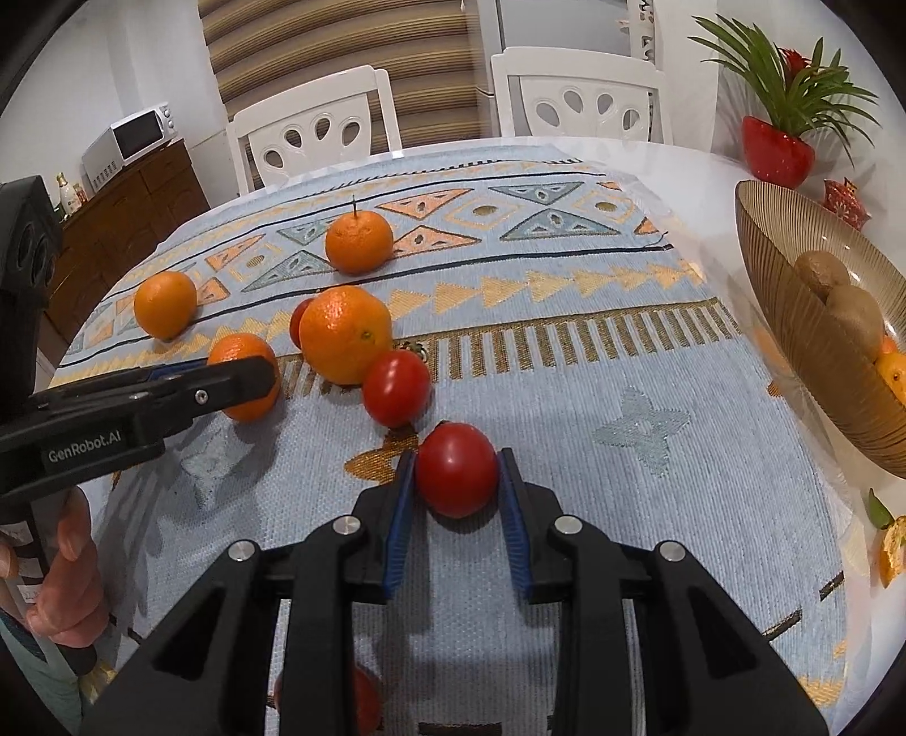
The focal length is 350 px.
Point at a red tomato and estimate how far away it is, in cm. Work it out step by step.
Location: (454, 461)
Edge pixels: (424, 440), (488, 500)
Size in the image = √((488 − 424)² + (500 − 440)²) = 88 px
Actual size ≈ 2.9 cm
Distance = focal length × actual size / size in the image = 350 × 2.9 / 88 = 11.5 cm
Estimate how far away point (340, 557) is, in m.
0.068
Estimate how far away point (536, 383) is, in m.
0.149
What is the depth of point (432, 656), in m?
0.086
